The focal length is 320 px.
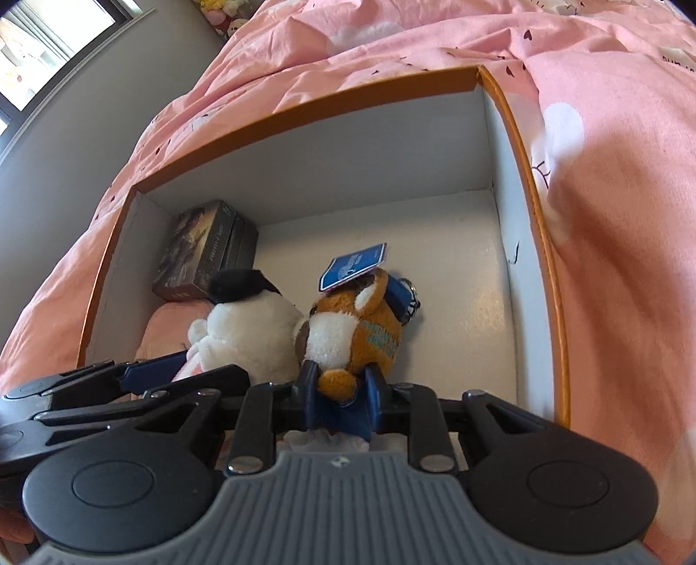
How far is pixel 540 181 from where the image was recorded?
0.206 meters

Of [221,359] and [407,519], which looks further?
[221,359]

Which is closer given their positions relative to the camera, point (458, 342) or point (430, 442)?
point (430, 442)

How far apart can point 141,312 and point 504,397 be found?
28.3 centimetres

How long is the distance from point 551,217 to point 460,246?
73mm

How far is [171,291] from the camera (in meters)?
0.234

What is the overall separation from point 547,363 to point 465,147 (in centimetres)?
14.9

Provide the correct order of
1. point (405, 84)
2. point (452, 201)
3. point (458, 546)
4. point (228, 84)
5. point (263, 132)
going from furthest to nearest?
point (228, 84)
point (452, 201)
point (263, 132)
point (405, 84)
point (458, 546)

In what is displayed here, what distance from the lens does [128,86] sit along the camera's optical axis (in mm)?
977

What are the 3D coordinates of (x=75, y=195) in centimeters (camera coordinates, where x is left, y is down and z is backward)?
(106.3, -38.1, -92.7)

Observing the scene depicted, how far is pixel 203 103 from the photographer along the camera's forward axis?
0.405 m

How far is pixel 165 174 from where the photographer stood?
8.82 inches

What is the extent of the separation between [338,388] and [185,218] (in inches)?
8.95

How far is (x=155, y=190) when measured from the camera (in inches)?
9.41

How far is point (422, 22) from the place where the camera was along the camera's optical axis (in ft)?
0.952

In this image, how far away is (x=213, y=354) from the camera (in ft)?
0.498

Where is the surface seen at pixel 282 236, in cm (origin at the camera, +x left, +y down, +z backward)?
(5.2, -4.8, -27.8)

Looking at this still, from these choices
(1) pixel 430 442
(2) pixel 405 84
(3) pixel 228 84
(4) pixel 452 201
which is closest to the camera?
(1) pixel 430 442

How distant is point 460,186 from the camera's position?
22.2 centimetres

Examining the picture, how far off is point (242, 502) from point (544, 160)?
27.2 centimetres

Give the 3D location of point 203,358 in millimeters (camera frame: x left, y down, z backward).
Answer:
(70, 34, -151)

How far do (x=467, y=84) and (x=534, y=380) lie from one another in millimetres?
152

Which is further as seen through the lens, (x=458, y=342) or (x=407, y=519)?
(x=458, y=342)
